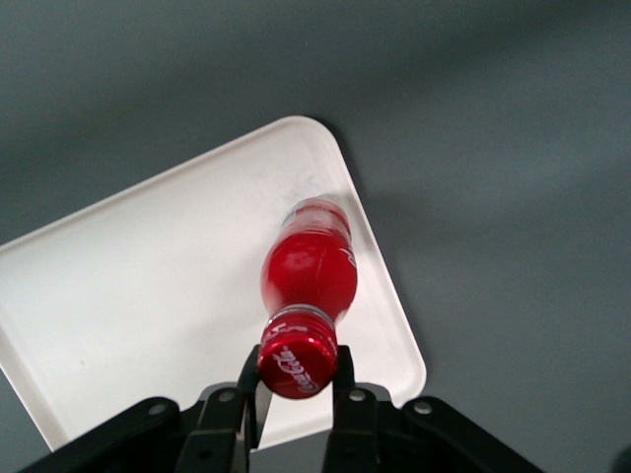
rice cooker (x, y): No rice cooker in this image.
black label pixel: Not visible.
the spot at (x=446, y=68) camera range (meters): 0.280
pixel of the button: Not found.
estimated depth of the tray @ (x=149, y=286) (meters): 0.333
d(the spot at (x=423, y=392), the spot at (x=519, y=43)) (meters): 0.293
